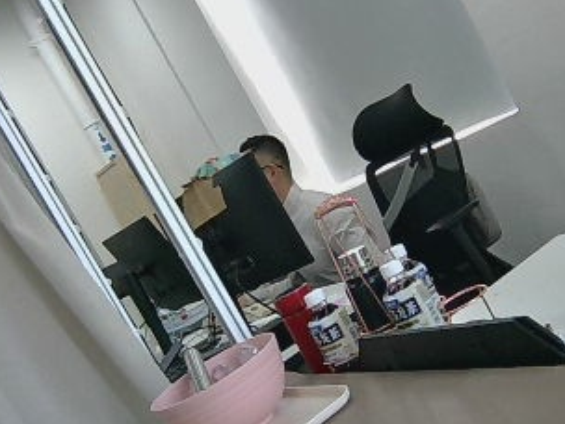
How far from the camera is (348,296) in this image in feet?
4.223

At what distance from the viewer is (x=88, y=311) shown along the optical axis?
1.884 metres

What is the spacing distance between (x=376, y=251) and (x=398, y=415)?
356 mm

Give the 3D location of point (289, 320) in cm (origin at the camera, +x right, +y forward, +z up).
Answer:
(1.0, 134.2, -17.1)

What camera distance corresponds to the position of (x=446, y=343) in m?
0.986

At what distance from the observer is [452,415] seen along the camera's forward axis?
2.773ft

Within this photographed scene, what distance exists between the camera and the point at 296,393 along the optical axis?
1216mm

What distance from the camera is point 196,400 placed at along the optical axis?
1.113 meters

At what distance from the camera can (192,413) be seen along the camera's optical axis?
3.703ft

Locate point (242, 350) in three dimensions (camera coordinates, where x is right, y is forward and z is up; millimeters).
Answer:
(-59, 1283, -207)

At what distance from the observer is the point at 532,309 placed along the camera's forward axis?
1365 millimetres

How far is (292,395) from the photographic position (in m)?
1.225

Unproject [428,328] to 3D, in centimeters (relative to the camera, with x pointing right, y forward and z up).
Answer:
(17.7, 102.9, -14.1)
